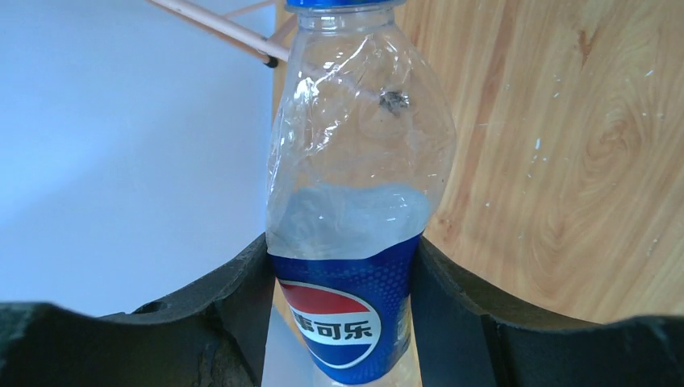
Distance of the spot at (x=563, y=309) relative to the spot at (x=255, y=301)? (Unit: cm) 27.7 centimetres or so.
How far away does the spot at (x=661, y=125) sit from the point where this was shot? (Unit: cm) Estimated at 21.3 centimetres.
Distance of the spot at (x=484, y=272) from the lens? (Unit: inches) About 13.2 inches.
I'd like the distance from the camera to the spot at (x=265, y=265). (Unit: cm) Estimated at 11.3 centimetres.
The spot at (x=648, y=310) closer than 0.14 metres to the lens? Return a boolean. False
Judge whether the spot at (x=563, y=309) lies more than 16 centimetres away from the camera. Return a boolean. True
